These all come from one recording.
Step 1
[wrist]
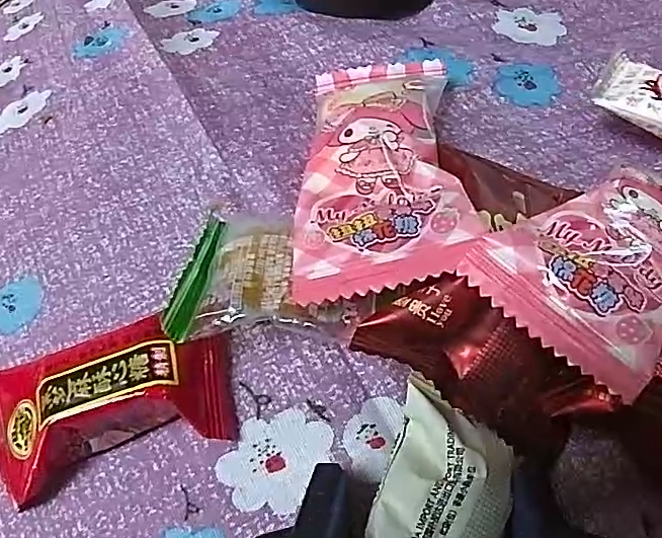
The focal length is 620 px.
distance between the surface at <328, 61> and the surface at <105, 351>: 122 mm
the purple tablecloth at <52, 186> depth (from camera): 184 mm
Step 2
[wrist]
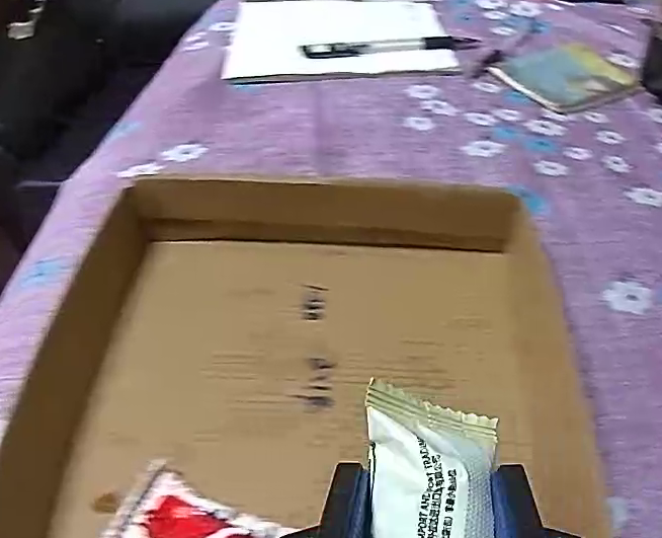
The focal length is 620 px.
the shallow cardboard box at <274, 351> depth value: 273 mm
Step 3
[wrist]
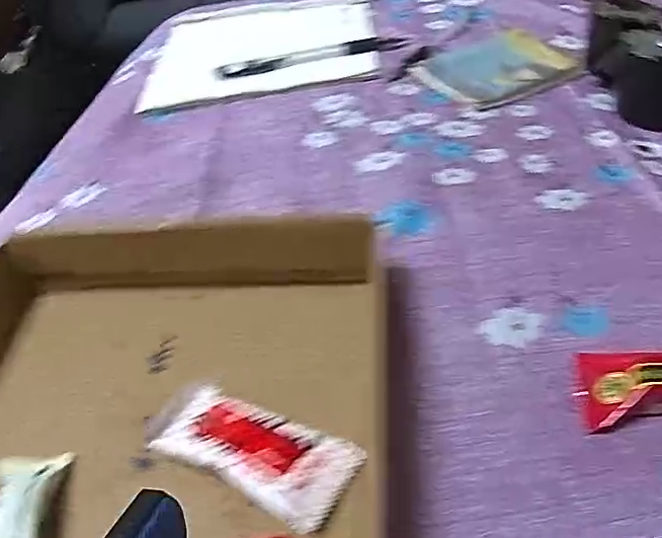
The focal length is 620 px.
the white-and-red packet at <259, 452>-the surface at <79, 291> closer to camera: The white-and-red packet at <259, 452>
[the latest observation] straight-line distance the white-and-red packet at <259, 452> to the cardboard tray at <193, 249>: 115 mm
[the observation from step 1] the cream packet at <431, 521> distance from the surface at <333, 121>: 106 mm
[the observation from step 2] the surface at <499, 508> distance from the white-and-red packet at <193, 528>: 131 mm
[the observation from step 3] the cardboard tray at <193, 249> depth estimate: 294 mm
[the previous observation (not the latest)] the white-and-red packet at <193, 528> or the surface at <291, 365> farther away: The surface at <291, 365>
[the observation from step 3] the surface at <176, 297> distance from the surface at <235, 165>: 117 mm
